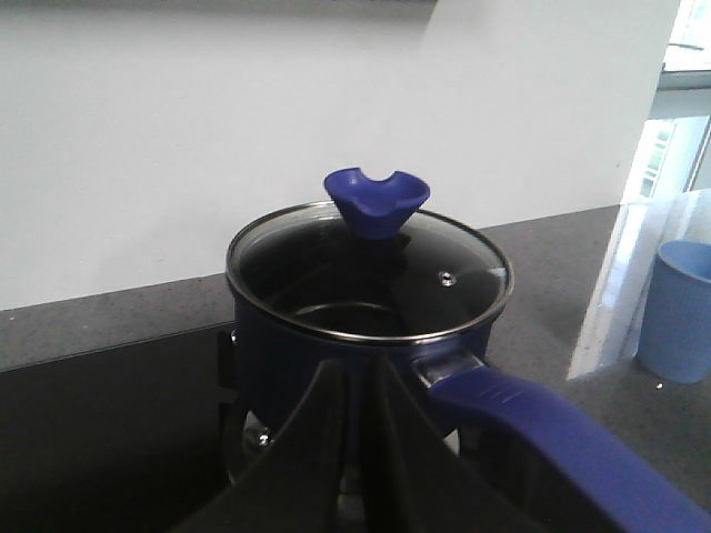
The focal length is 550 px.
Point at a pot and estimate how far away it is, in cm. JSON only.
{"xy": [359, 277], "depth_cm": 32.1}
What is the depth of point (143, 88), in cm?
48.0
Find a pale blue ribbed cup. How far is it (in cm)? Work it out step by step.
Location: (674, 339)
Endpoints: (673, 241), (673, 381)
Size in pixels = 381 - 241 = 140 px
Physical size ≈ 12.3 cm
Depth = focal length * physical size / size in pixels = 550 * 12.3 / 140 = 48.3 cm
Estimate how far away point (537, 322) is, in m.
0.544
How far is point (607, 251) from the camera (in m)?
0.685
